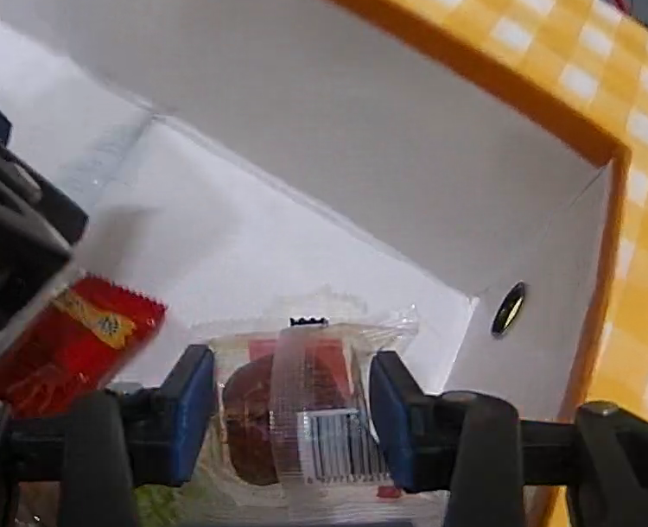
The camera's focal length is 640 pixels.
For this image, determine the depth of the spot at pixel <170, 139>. The camera is 10.8 inches from the spot at pixel <170, 139>.
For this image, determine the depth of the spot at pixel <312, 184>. The camera is 10.5 inches from the spot at pixel <312, 184>.
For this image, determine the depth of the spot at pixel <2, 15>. The camera is 10.8 inches from the spot at pixel <2, 15>.
